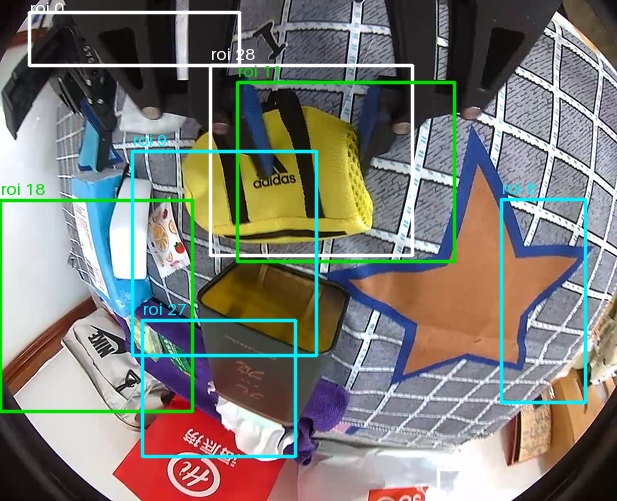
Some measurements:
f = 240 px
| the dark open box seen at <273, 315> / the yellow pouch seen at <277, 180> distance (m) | 0.07 |
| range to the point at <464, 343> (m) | 0.14 |
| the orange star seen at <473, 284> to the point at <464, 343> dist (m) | 0.05 |
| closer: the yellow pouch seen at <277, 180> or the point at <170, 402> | yellow pouch seen at <277, 180> |
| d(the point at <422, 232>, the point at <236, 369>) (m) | 0.14 |
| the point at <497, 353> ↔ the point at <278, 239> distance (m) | 0.19 |
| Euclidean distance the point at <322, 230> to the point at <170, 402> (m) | 0.44 |
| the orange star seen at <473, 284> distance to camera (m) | 0.12 |
